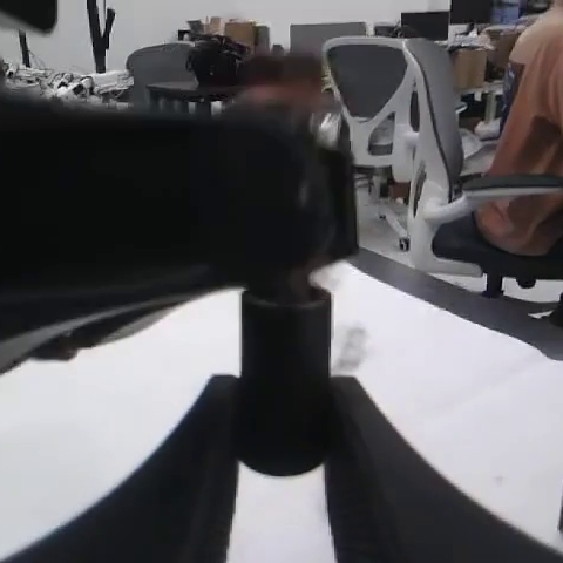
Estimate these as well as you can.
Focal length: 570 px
What gripper opening do I need for the sleeve? (in millimeters)
I'd put it at 18 millimetres.
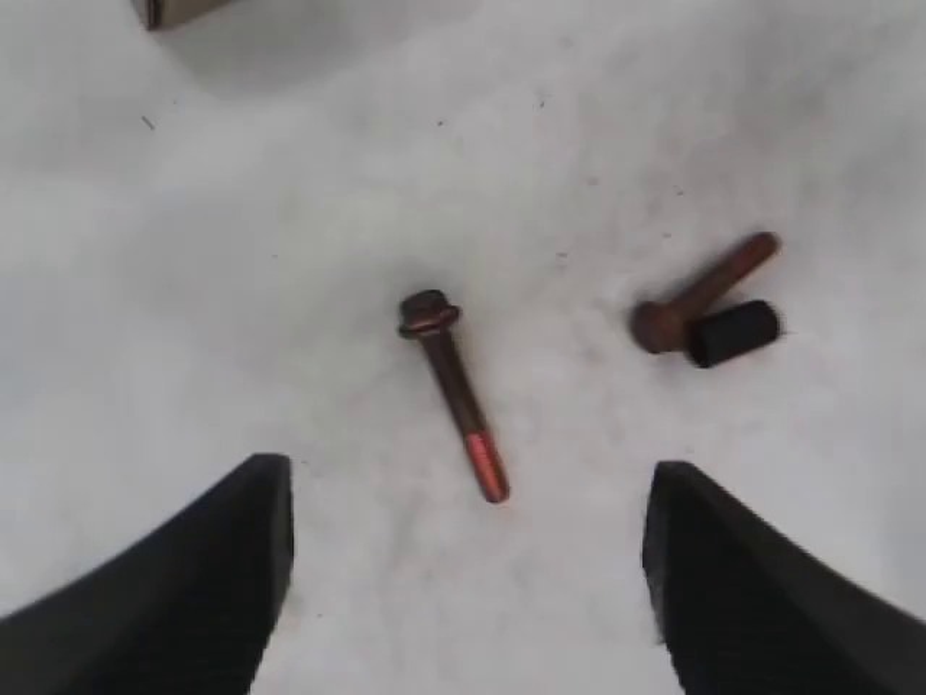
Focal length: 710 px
What gripper opening do I need for the black sleeve? (in millimeters)
I'd put it at 18 millimetres.
